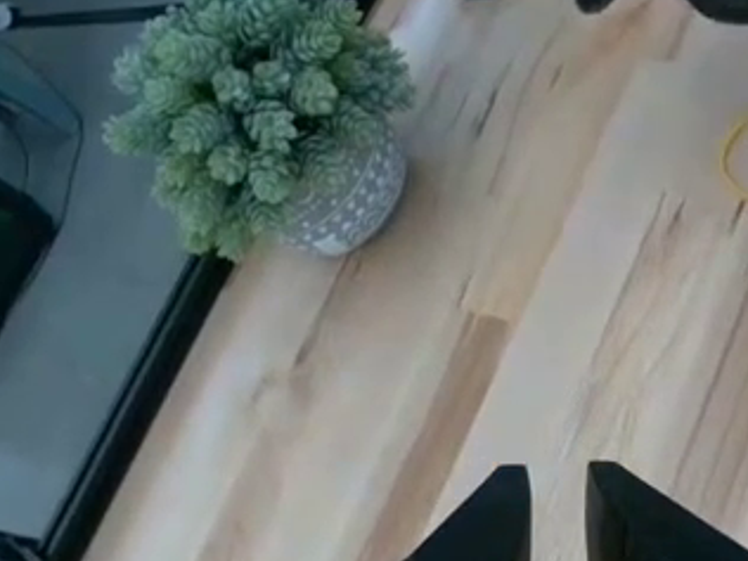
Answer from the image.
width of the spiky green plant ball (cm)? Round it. ~12 cm
